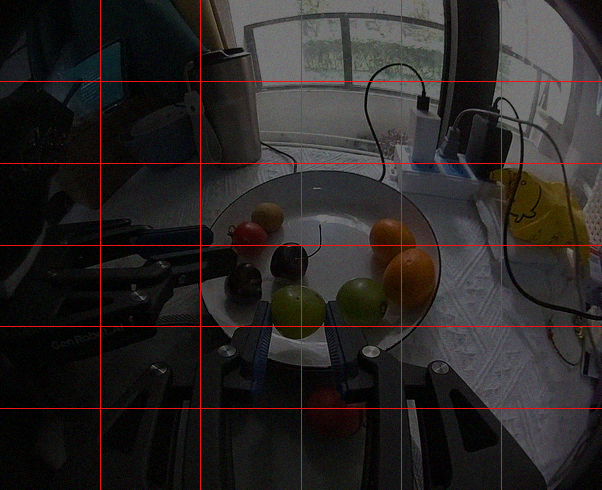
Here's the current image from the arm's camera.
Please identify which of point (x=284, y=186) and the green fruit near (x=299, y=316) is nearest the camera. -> the green fruit near (x=299, y=316)
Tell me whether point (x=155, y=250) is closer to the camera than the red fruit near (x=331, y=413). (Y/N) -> N
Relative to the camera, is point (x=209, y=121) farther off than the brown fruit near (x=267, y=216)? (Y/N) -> Y
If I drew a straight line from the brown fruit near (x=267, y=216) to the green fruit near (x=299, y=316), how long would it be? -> 103 millimeters
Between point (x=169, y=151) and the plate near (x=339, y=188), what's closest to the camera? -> the plate near (x=339, y=188)
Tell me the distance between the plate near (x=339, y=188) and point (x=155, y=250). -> 164 millimeters
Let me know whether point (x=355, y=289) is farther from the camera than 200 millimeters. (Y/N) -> N
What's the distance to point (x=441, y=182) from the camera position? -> 207 millimeters
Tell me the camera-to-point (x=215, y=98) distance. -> 212 millimeters
